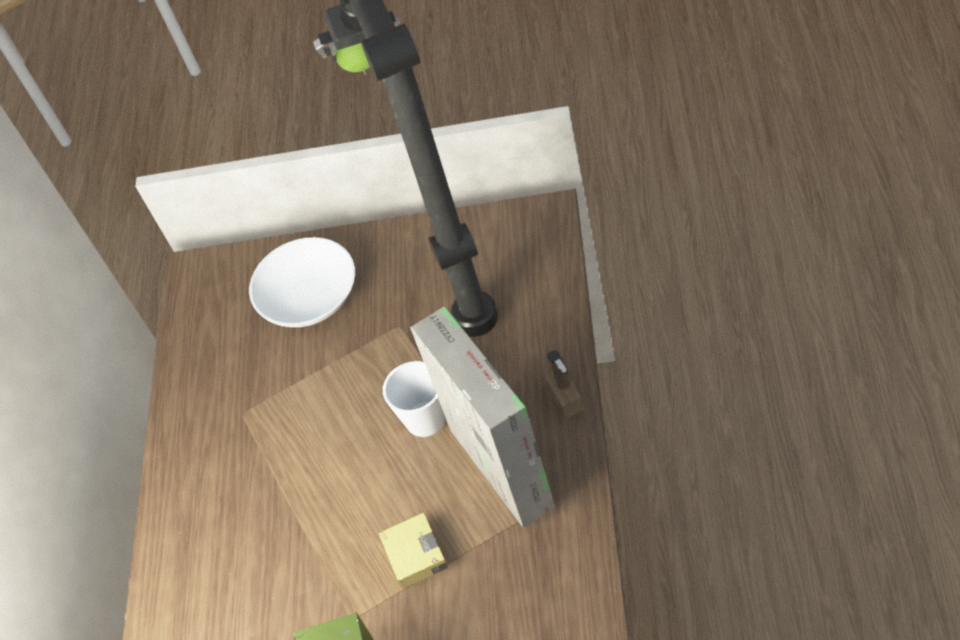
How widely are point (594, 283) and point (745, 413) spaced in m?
0.409

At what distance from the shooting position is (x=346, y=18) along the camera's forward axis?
2091 millimetres

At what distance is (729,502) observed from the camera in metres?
2.596

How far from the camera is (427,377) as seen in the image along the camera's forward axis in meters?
2.063

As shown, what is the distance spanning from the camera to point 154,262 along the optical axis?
10.577 feet

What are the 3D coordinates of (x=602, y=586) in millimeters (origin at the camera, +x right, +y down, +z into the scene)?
(169, 369, 1887)

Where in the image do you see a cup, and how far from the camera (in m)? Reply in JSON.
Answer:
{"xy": [413, 395], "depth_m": 2.095}

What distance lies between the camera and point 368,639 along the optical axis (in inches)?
70.36

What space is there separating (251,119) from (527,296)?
1.483 m

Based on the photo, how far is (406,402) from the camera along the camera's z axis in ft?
6.864

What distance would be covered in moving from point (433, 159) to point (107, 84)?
2031mm

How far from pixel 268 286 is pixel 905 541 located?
1.237m

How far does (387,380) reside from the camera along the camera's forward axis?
203.7cm

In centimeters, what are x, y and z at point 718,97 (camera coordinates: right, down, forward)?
(55.9, -52.2, 319.9)

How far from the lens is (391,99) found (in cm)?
177.1

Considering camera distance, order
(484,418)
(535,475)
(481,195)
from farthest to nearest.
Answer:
(481,195), (535,475), (484,418)

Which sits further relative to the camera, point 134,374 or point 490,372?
point 134,374

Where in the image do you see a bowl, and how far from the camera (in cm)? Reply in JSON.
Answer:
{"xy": [302, 282], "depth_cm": 229.7}

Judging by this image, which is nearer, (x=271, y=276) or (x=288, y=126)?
(x=271, y=276)
